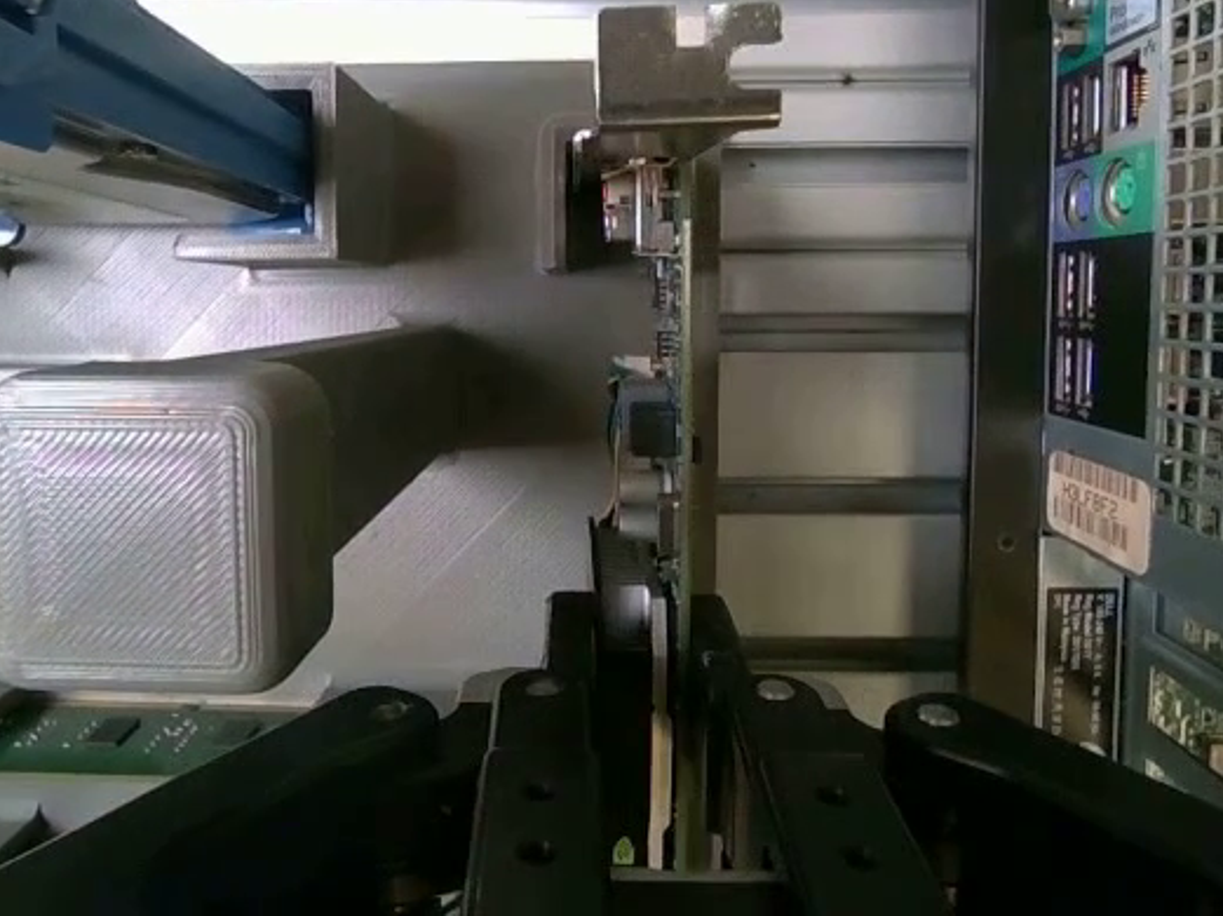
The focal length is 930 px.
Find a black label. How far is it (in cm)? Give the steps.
Location: (1083, 616)
Opposite edges: (1042, 669), (1115, 671)
Apparent span = √((1115 - 1042)² + (671 - 669)²) = 73 px
Real span ≈ 1.6 cm
Distance from the camera = focal length × real span / apparent span = 930 × 1.6 / 73 = 20.4 cm
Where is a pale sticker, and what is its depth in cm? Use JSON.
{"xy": [1097, 503], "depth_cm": 18.0}
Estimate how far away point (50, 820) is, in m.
0.23
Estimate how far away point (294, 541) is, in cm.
8.4
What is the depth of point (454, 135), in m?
0.22
